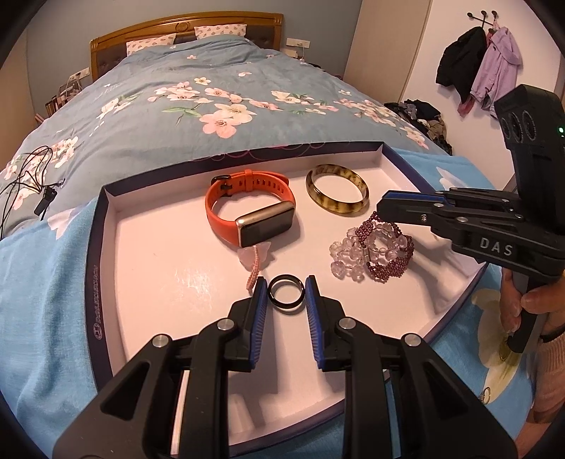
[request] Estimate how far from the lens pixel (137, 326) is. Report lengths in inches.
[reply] around 3.9 inches
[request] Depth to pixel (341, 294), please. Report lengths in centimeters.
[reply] around 13.6 centimeters
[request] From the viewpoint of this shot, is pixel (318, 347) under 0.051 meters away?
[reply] no
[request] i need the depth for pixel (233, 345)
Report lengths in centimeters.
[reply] around 7.0 centimeters
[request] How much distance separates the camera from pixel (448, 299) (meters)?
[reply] around 0.142 meters
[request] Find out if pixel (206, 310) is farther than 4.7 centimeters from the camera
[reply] yes
